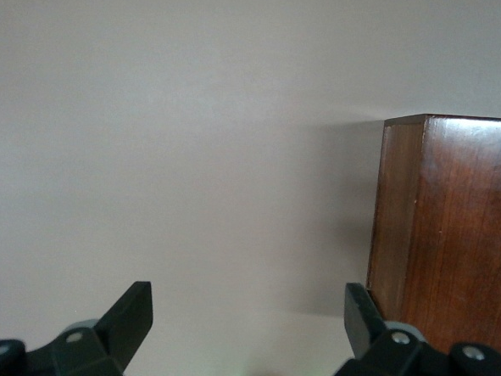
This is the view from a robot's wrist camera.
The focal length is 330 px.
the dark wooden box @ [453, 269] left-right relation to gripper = right
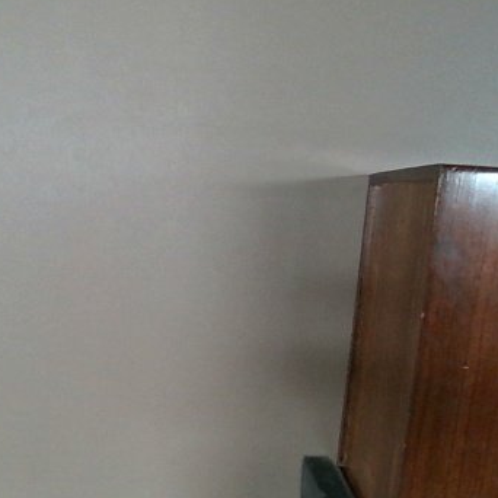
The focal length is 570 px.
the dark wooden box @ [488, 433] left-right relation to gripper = right
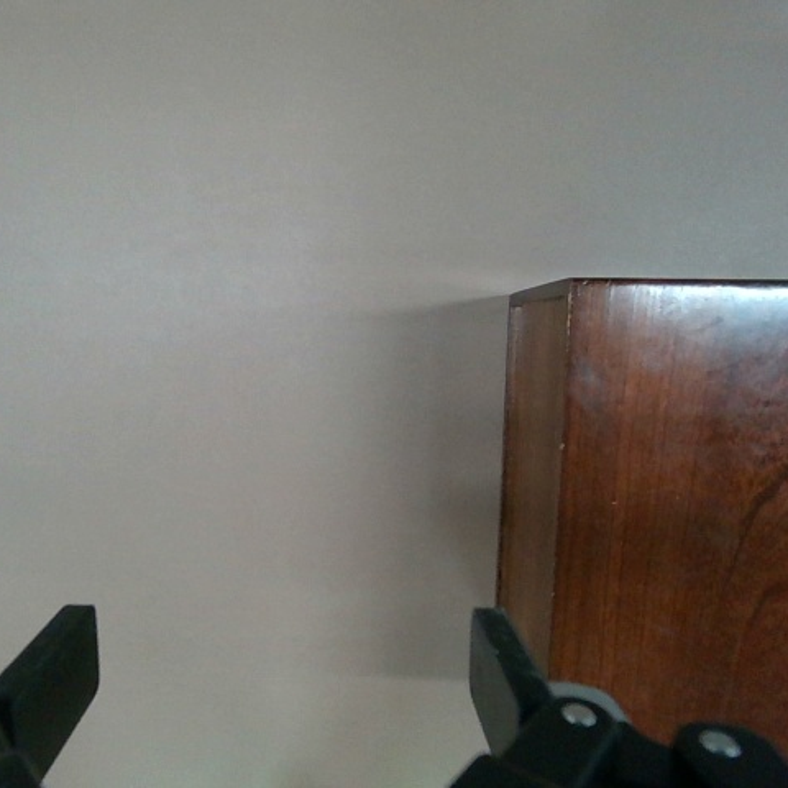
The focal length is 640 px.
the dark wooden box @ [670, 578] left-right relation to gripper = right
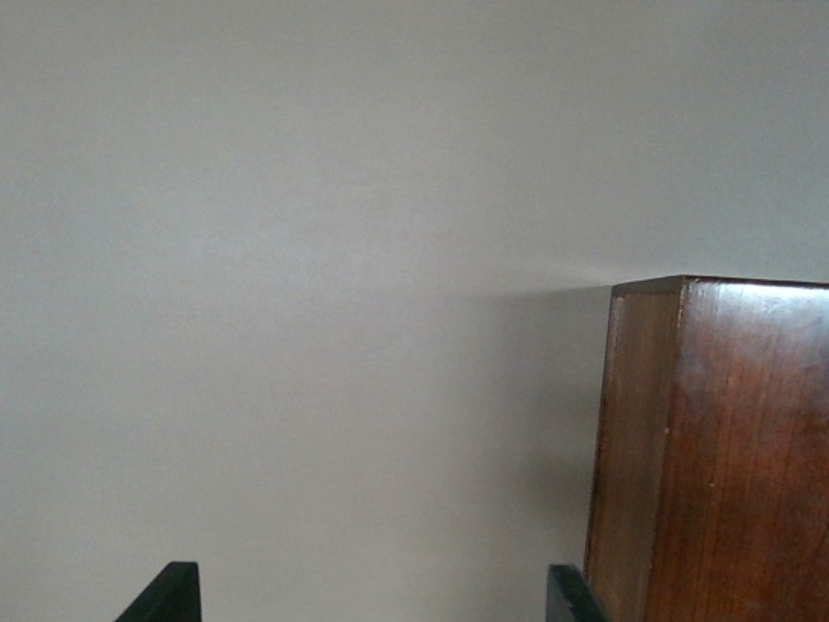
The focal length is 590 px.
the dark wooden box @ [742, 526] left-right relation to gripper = right
